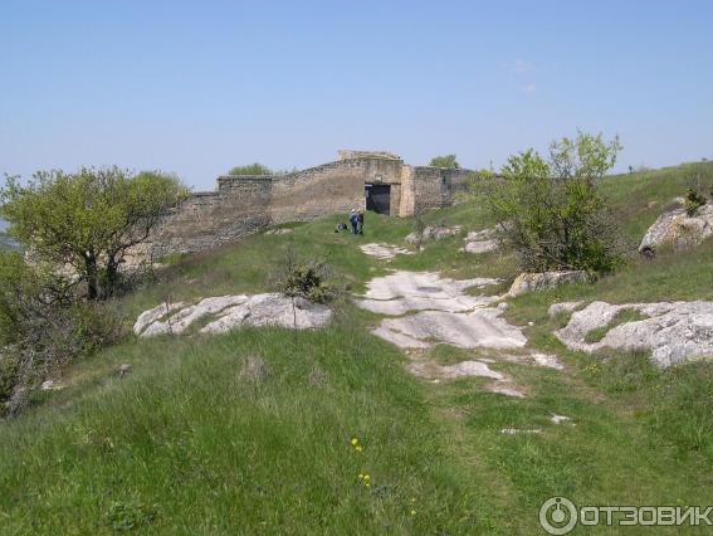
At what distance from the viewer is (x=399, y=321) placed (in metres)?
13.2

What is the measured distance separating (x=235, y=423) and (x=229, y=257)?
692 inches

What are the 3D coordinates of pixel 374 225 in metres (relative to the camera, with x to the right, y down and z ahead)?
(0.94, -2.27, 31.18)

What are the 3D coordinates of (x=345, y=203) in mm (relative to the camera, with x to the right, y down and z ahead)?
(-694, -3935, 35196)

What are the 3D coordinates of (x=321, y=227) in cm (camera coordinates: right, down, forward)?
(-194, -225, 3183)

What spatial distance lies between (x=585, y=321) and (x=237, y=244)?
19930 millimetres

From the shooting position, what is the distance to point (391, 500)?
15.6ft

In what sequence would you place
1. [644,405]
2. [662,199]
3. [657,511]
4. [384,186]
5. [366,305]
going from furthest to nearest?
1. [384,186]
2. [662,199]
3. [366,305]
4. [644,405]
5. [657,511]

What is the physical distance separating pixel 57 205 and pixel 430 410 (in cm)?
1773

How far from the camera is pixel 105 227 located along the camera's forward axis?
21.0 meters

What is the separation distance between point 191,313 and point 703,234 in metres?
12.9

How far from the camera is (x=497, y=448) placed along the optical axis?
6485 mm

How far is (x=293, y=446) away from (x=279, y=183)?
31289mm

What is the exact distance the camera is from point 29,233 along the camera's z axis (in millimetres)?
20698

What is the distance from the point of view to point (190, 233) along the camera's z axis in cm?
3213

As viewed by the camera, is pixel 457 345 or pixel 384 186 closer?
pixel 457 345

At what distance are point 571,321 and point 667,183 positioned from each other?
42.6 feet

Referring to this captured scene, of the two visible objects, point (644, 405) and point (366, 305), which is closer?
point (644, 405)

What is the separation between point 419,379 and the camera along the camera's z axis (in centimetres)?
915

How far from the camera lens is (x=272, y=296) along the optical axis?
1300cm

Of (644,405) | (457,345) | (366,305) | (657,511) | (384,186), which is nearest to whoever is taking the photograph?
(657,511)

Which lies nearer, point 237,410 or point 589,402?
point 237,410

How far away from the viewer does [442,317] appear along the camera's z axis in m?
13.4
